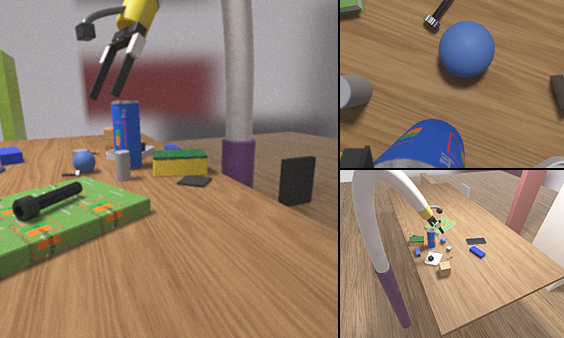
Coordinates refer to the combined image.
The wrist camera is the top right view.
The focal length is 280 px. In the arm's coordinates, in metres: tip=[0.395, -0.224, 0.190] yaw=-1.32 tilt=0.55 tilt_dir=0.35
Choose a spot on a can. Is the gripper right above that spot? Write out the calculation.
Can: pixel (424, 161)
Spot straight below the gripper: (475, 115)
Gap right in the image: about -0.028 m
Gap up in the image: about -0.003 m
Image right, in the arm's axes = (cos(yaw), sin(yaw)) = (cos(-1.32), sin(-1.32)) = (0.248, -0.969)
Image up, in the arm's axes = (-sin(yaw), cos(yaw)) = (0.969, 0.248)
Move = gap right * image right + gap up * image up = -0.028 * (0.248, -0.969) + (-0.003) * (0.969, 0.248) = (-0.010, 0.026) m
Target = tip + move = (0.395, -0.224) + (-0.010, 0.026) = (0.385, -0.198) m
Length of the move = sqrt((-0.010)^2 + 0.026^2) = 0.028 m
Lined up (within 0.02 m)? 0.028 >= 0.02, so no
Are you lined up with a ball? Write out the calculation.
Ball: pixel (466, 48)
Spot straight below the gripper: (475, 115)
Gap right in the image: about -0.008 m
Gap up in the image: about 0.052 m
Image right, in the arm's axes = (cos(yaw), sin(yaw)) = (cos(-1.32), sin(-1.32)) = (0.248, -0.969)
Image up, in the arm's axes = (-sin(yaw), cos(yaw)) = (0.969, 0.248)
Move = gap right * image right + gap up * image up = -0.008 * (0.248, -0.969) + 0.052 * (0.969, 0.248) = (0.048, 0.021) m
Target = tip + move = (0.395, -0.224) + (0.048, 0.021) = (0.443, -0.203) m
Length of the move = sqrt(0.048^2 + 0.021^2) = 0.052 m
Lined up (within 0.02 m)? 0.052 >= 0.02, so no
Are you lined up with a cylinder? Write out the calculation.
Cylinder: pixel (343, 91)
Spot straight below the gripper: (475, 115)
Gap right in the image: about -0.093 m
Gap up in the image: about 0.023 m
Image right, in the arm's axes = (cos(yaw), sin(yaw)) = (cos(-1.32), sin(-1.32)) = (0.248, -0.969)
Image up, in the arm's axes = (-sin(yaw), cos(yaw)) = (0.969, 0.248)
Move = gap right * image right + gap up * image up = -0.093 * (0.248, -0.969) + 0.023 * (0.969, 0.248) = (-0.001, 0.096) m
Target = tip + move = (0.395, -0.224) + (-0.001, 0.096) = (0.394, -0.128) m
Length of the move = sqrt((-0.001)^2 + 0.096^2) = 0.096 m
Lined up (within 0.02 m)? 0.096 >= 0.02, so no
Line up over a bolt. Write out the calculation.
Bolt: pixel (436, 14)
Spot straight below the gripper: (475, 115)
Gap right in the image: about -0.031 m
Gap up in the image: about 0.083 m
Image right, in the arm's axes = (cos(yaw), sin(yaw)) = (cos(-1.32), sin(-1.32)) = (0.248, -0.969)
Image up, in the arm's axes = (-sin(yaw), cos(yaw)) = (0.969, 0.248)
Move = gap right * image right + gap up * image up = -0.031 * (0.248, -0.969) + 0.083 * (0.969, 0.248) = (0.073, 0.051) m
Target = tip + move = (0.395, -0.224) + (0.073, 0.051) = (0.468, -0.173) m
Length of the move = sqrt(0.073^2 + 0.051^2) = 0.089 m
Lined up before the move (within 0.02 m)? 0.089 >= 0.02, so no
